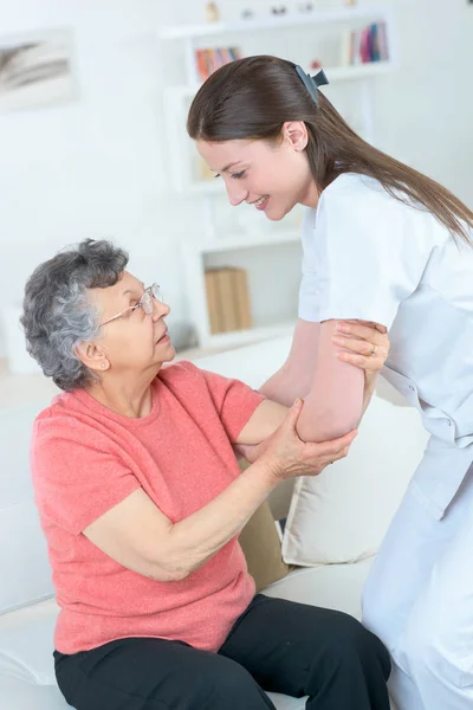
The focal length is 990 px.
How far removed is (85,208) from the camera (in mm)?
4910

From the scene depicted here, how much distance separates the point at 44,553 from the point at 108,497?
1.72ft

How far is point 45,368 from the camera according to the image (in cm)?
189

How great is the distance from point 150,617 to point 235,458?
0.38m

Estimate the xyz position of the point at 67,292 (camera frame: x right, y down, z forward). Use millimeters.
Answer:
(-313, -115, 1829)

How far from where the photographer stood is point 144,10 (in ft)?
15.9

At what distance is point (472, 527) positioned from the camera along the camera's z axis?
1.68 metres

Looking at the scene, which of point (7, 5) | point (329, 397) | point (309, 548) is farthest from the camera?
point (7, 5)

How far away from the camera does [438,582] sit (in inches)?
65.8

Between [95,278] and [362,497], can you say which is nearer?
[95,278]

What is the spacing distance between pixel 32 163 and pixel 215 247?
979mm

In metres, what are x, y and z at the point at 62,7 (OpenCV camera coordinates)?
(-0.83, -1.66, 4.72)

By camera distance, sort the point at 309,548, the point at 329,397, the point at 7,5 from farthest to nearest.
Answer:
the point at 7,5 > the point at 309,548 > the point at 329,397

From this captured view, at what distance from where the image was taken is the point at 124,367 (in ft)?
6.14

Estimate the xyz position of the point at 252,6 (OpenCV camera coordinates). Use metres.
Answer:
(0.08, -1.76, 5.00)

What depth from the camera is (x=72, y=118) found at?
4.80 m

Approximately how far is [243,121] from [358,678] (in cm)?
98

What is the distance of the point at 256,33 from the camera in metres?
5.00

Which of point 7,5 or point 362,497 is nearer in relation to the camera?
point 362,497

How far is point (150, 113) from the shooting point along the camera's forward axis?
491 centimetres

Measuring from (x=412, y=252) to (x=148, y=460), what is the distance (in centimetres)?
64

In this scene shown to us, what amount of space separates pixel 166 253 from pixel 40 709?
3487mm

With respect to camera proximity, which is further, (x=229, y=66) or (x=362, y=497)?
(x=362, y=497)
